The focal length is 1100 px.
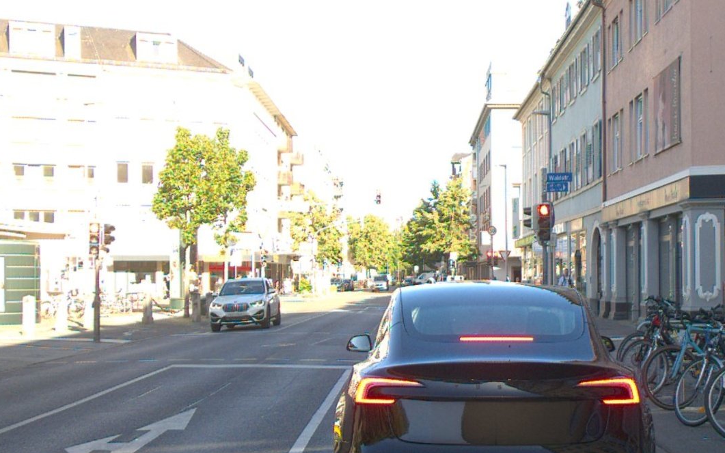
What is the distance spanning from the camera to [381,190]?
64963 mm

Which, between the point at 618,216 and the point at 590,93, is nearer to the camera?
the point at 618,216

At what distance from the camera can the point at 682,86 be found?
2786cm

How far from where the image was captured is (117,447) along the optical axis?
397 inches

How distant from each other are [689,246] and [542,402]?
22.5 meters

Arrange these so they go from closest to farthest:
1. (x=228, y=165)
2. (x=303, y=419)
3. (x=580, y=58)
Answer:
(x=303, y=419) < (x=580, y=58) < (x=228, y=165)

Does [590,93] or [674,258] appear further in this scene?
[590,93]

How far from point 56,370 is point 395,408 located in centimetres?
1538

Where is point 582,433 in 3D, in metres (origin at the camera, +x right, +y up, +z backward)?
(1.13, -1.01, -5.56)

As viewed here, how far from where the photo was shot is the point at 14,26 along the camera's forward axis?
3237 inches

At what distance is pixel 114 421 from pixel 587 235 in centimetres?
3343

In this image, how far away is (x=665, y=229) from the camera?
31811 millimetres

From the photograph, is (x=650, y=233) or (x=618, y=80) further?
(x=618, y=80)

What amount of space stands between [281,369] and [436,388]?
12573mm

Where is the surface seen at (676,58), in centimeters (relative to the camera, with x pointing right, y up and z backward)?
(826, 424, -2866)

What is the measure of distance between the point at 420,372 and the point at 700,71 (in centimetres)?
2295

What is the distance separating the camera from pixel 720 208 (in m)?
26.6

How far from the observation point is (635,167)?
34148 millimetres

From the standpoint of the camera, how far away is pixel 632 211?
3389 cm

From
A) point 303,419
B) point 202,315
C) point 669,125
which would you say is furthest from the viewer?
point 202,315

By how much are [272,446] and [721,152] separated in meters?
19.6

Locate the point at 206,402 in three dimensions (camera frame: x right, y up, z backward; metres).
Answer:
(-1.88, -2.05, -13.53)

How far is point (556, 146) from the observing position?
2075 inches
